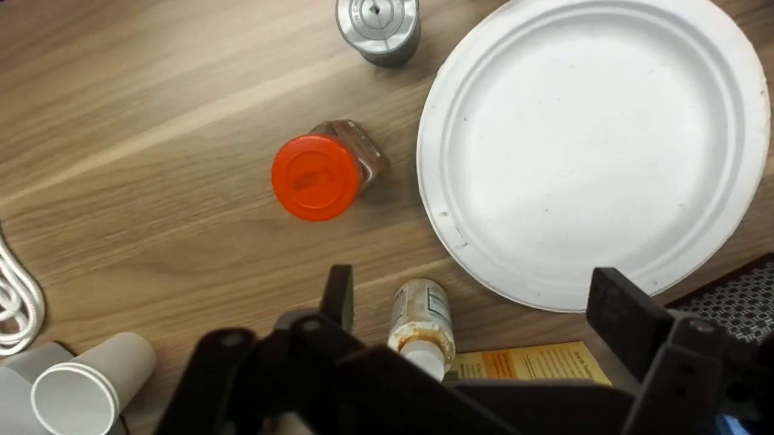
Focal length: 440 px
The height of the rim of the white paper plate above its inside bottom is 2.1 centimetres.
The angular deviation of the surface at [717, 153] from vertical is 41 deg.
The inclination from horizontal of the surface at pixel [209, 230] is 0 deg.
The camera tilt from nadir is 14 deg.
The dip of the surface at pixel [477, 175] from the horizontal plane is 4 deg.
